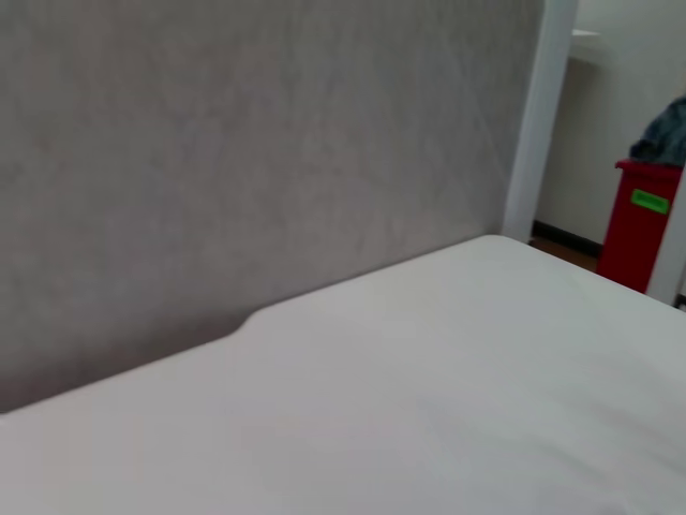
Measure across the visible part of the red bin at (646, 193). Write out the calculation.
Real span ≈ 16.9 cm
Opposite edges: (611, 217), (664, 231)
Apparent span = √((664 − 611)² + (231 − 217)²) = 55 px
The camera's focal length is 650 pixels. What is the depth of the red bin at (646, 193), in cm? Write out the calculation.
Distance = focal length × real span ÷ apparent span = 650 × 16.9 ÷ 55 = 199.7 cm
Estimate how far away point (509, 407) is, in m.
0.551
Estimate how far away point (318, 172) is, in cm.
66.0
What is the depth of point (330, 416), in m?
0.523
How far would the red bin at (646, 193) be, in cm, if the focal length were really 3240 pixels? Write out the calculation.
Distance = focal length × real span ÷ apparent span = 3240 × 16.9 ÷ 55 = 995.6 cm
